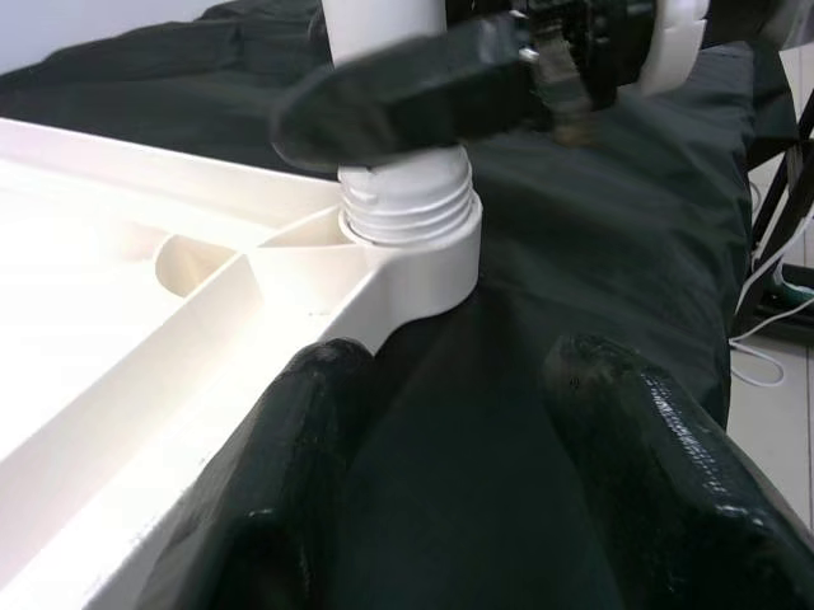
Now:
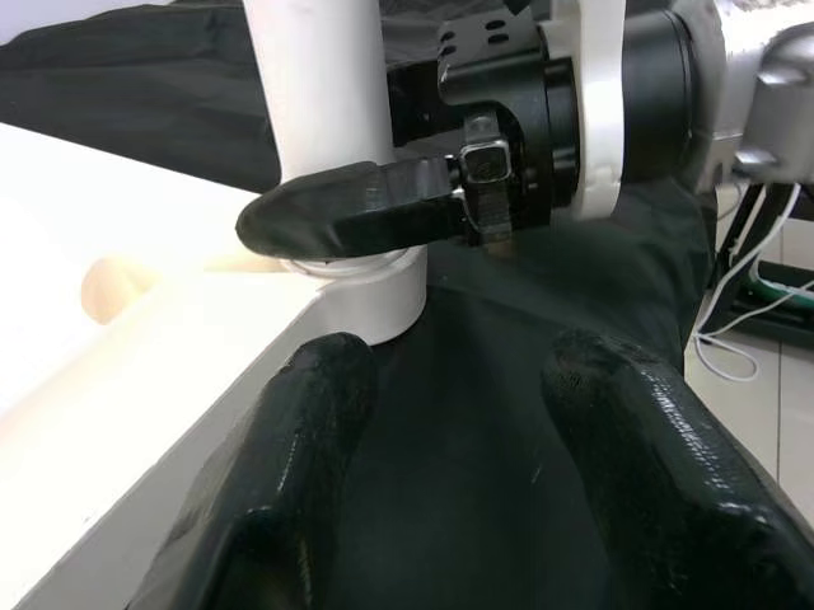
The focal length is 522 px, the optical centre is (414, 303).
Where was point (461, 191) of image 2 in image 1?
moved
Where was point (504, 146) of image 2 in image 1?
moved
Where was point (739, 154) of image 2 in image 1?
moved
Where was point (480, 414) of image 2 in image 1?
[516, 405]
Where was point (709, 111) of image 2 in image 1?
moved
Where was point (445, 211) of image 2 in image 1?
moved
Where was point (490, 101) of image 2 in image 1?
moved
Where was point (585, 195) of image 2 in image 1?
moved
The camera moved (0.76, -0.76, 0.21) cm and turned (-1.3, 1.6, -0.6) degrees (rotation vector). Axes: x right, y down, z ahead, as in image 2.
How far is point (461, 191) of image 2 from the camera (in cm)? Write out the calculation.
Match in image 1: it moved, so can't triangulate
Depth by eye: about 14.4 cm
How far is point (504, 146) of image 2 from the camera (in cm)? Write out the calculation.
Match in image 1: it moved, so can't triangulate
Depth by eye: about 13.4 cm
